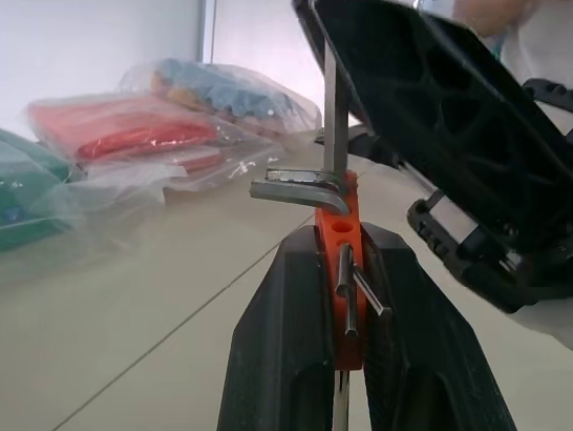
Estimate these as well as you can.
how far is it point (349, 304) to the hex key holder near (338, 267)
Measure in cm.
0.7 centimeters.
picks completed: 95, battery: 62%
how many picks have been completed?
95 picks
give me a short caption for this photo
gripper view over a pale tabletop
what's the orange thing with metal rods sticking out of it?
it looks like a hex key holder with some hex keys in it.
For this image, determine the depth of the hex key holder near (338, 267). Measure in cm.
7.5 centimeters.
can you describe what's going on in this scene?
black gripper fingers are at an orange holder with metal hex keys in it, above a pale surface with a thin dark line across it. clear plastic bags with green, red and blue contents sit off to the left and back, and a black mechanical part fills much of the right side.
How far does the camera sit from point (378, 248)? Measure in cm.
7.7 centimeters.
